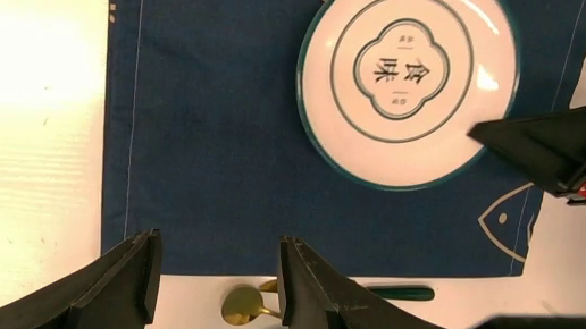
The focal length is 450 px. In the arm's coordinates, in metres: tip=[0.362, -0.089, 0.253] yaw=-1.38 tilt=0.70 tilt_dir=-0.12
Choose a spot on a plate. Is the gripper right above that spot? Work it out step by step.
Plate: at (409, 53)
Spot straight below the gripper: (155, 154)
Error right in the image ≈ 0.205 m
Error up in the image ≈ 0.085 m
Image right, in the arm's axes = (cos(yaw), sin(yaw)) = (cos(-1.38), sin(-1.38)) = (0.190, -0.982)
Image up, in the arm's axes = (-sin(yaw), cos(yaw)) = (0.982, 0.190)
Move = error right × image right + error up × image up = 0.205 × (0.190, -0.982) + 0.085 × (0.982, 0.190) = (0.122, -0.185) m
New position = tip + move = (0.362, -0.089) + (0.122, -0.185) = (0.484, -0.274) m
Distance to move = √(0.122² + (-0.185)²) = 0.222 m
Lined up (within 0.02 m)? 0.222 ≥ 0.02, so no
